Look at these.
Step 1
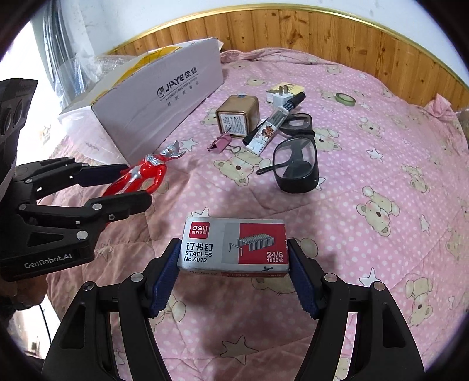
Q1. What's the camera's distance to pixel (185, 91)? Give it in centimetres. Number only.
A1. 27.3

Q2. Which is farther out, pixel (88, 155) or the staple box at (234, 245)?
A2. pixel (88, 155)

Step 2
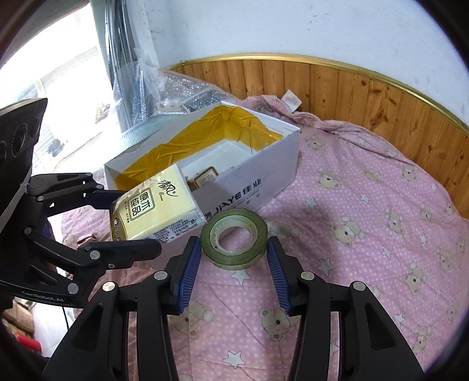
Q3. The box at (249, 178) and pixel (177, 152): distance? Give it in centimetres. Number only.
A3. 22.6

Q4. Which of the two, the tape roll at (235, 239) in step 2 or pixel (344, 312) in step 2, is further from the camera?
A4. tape roll at (235, 239) in step 2

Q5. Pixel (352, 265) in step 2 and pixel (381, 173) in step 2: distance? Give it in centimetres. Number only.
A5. 25.7

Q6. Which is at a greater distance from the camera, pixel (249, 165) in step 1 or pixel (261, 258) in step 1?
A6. pixel (249, 165) in step 1

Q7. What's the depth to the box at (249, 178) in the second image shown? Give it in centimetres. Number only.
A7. 24.8

